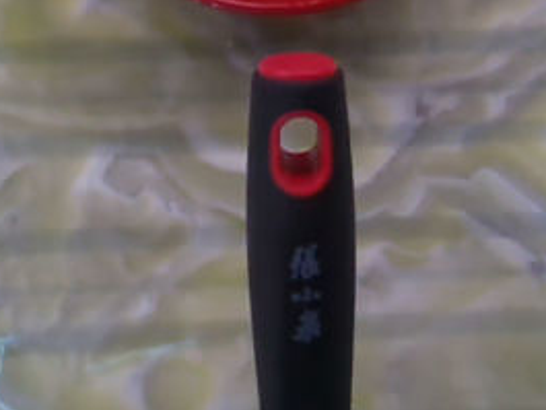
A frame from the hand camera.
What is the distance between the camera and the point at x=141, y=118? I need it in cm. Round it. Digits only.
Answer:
39
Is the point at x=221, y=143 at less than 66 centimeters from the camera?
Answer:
yes
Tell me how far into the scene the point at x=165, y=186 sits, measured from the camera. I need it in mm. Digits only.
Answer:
386
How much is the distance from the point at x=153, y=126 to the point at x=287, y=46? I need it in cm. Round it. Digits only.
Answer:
7
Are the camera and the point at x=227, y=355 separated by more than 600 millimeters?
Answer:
no
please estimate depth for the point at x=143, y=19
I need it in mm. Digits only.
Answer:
394
